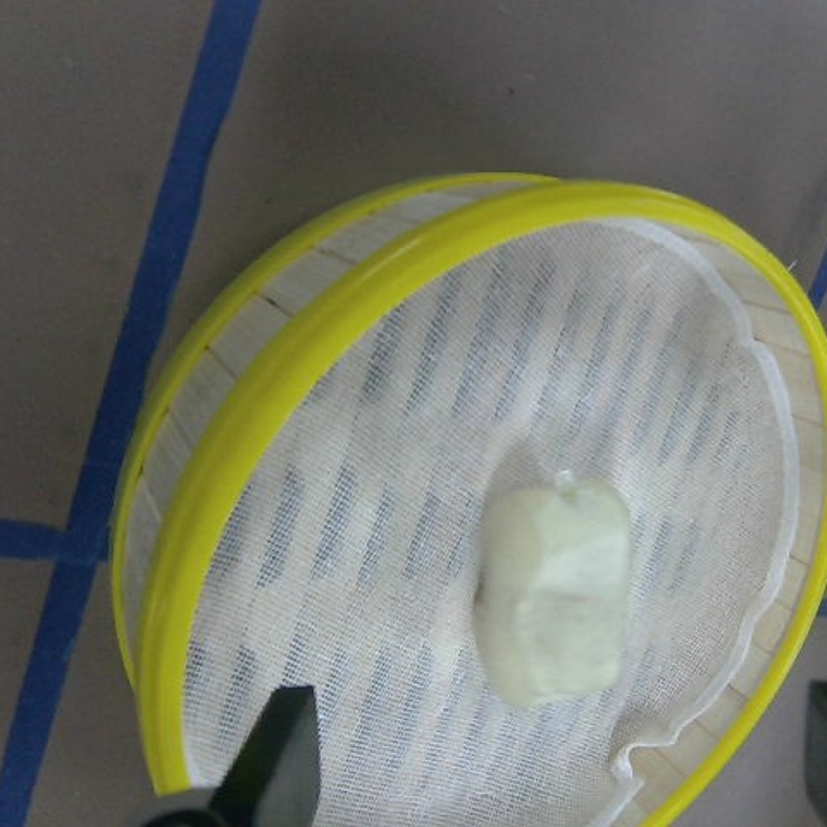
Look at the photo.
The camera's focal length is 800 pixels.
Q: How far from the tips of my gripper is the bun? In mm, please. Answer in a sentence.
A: The distance separating the bun from the fingertips is 99 mm.
